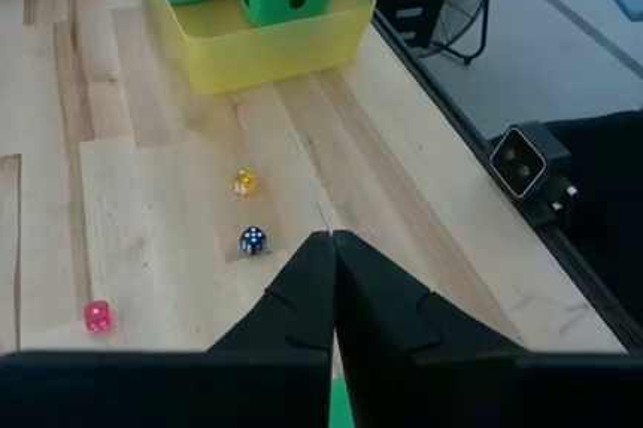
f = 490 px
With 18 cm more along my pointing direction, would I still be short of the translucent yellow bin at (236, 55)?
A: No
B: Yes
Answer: B: Yes
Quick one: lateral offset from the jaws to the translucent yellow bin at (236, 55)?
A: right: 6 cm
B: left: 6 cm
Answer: B: left: 6 cm
